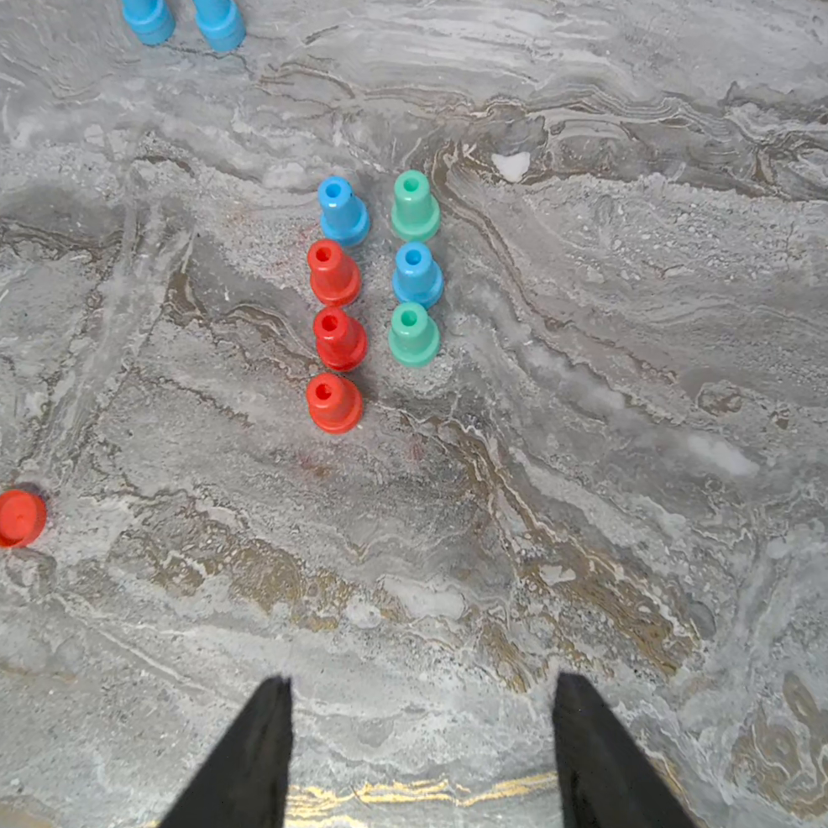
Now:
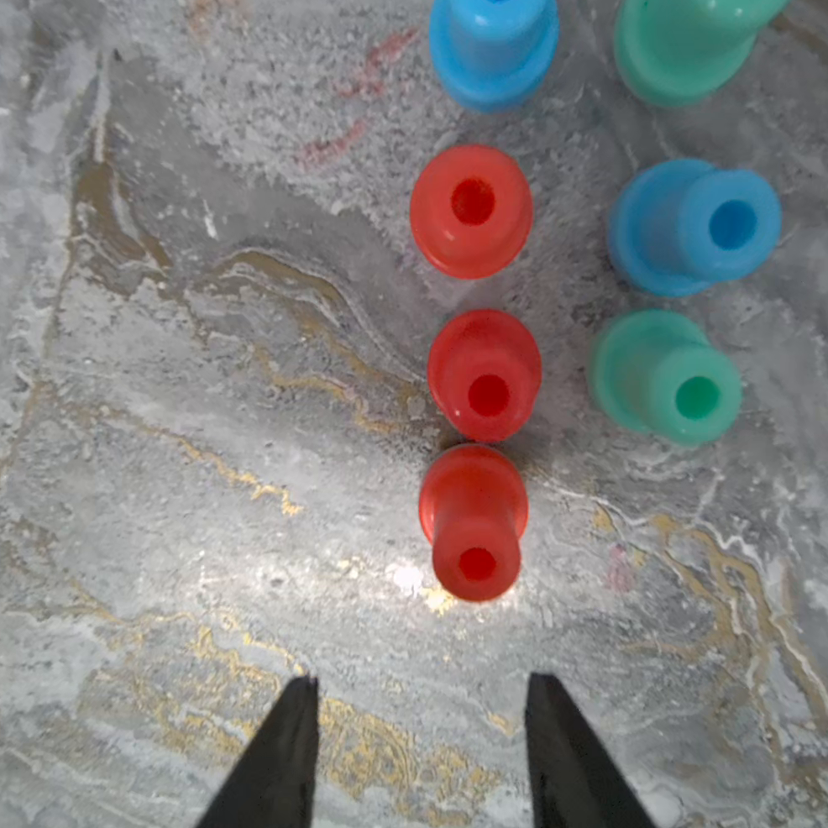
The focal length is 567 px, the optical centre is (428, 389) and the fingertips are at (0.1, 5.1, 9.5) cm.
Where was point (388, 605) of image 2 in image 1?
[294, 477]
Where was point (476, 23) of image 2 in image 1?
[325, 204]
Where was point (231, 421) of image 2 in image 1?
[223, 381]
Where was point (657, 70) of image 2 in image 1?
[403, 226]
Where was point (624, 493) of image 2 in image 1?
[414, 406]
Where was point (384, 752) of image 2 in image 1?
[285, 576]
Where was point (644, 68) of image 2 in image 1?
[398, 226]
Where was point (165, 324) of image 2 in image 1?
[199, 338]
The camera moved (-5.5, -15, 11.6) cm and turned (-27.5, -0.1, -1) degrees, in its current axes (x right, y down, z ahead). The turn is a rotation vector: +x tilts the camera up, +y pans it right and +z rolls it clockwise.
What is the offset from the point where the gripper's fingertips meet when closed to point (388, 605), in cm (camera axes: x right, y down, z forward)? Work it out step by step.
In image 1: (294, 477)
Lens distortion: small
Corrected for the turn = (294, 477) rotated by (27.5, 0.1, 1) degrees = (290, 195)
Parallax in y = 195 - 605 = -410 px
Pixels from centre = 195 - 389 = -194 px
Depth = (focal length * move down - pixels from centre * move ahead) / parallax = (567 * (-15) - (-194) * 11.6) / (-410) = (-8505 - (-2250.4)) / (-410) = -6254.6 / (-410) = 15.3 cm
Right of the camera ≈ -1.1 cm
Down from the camera ≈ 5.4 cm
From the fingertips = (right, down, depth) - fingertips = (-1.1, 5.4, 15.3) - (0.1, 5.1, 9.5) = (-1.2, 0.3, 5.8) cm
Would closing now pinch that exact spot? no
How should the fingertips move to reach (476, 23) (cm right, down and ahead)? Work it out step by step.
In image 1: (325, 204)
Lens distortion: small, but non-square pixels can throw off triangulation
Estimated depth ≈ 9.3 cm
Right of the camera ≈ 0.8 cm
Down from the camera ≈ -5.6 cm
From the fingertips = (right, down, depth) - fingertips = (0.8, -5.6, 9.3) - (0.1, 5.1, 9.5) = (0.7, -10.7, -0.2) cm
Would closing now pinch that exact spot? no
